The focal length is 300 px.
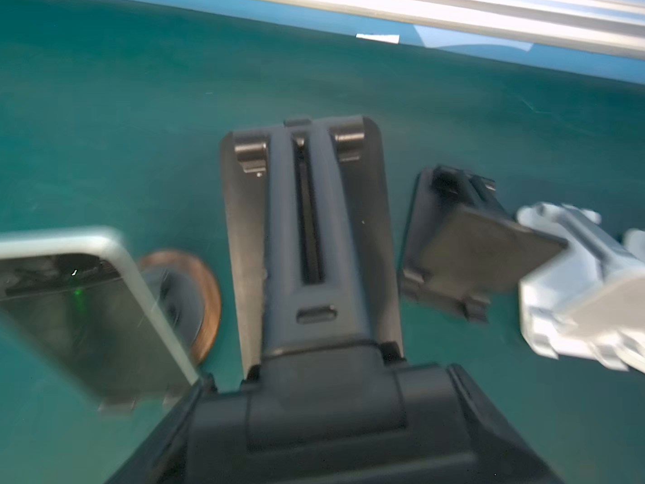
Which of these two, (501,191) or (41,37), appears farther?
(41,37)

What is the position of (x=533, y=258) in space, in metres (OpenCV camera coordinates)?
(0.128, 0.009, 0.187)

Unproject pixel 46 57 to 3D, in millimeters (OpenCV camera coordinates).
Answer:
(-290, -181, 305)

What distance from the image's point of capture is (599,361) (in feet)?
0.838

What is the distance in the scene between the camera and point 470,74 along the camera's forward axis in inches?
12.68

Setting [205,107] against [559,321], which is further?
[205,107]

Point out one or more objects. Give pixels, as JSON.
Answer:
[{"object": "dark stand", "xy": [308, 225]}]

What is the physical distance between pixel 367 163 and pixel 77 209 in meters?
0.275

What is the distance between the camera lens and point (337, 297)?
2.94 inches

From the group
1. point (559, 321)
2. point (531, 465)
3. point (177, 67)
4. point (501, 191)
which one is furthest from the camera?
point (177, 67)

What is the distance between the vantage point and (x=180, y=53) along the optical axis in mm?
315

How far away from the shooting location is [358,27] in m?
0.321

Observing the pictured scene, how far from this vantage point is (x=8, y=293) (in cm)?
13.4

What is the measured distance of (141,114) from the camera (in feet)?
0.969

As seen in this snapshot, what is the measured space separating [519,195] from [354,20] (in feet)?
0.773

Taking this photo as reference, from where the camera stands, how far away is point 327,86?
31.1 centimetres

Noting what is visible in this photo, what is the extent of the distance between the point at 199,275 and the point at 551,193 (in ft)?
1.081

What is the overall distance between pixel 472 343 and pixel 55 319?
27.8 centimetres
